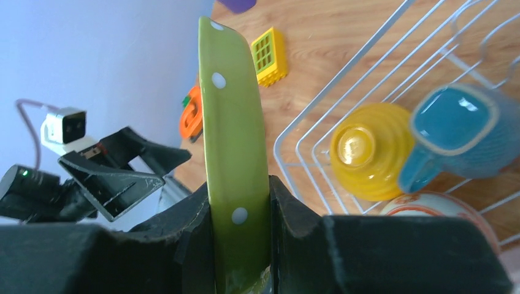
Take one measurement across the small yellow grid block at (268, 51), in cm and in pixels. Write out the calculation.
True size ≈ 10.3 cm
Opposite edges: (265, 32), (273, 82)
Apparent size = √((273 - 265)² + (82 - 32)²) = 51 px
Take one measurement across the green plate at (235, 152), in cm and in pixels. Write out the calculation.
True size ≈ 2.3 cm
Opposite edges: (205, 156), (265, 152)
Apparent size = √((265 - 205)² + (156 - 152)²) = 60 px
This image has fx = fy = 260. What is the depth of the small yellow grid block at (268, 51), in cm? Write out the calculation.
Depth = focal length × true size / apparent size = 260 × 10.3 / 51 = 52.5 cm
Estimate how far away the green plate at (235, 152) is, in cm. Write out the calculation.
Depth = focal length × true size / apparent size = 260 × 2.3 / 60 = 10.0 cm
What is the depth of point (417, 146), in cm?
21.8
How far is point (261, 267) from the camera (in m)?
0.106
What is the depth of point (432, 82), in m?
0.323
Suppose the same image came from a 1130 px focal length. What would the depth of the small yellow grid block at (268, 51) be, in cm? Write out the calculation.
Depth = focal length × true size / apparent size = 1130 × 10.3 / 51 = 228.2 cm
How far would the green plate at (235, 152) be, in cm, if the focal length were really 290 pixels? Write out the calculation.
Depth = focal length × true size / apparent size = 290 × 2.3 / 60 = 11.1 cm
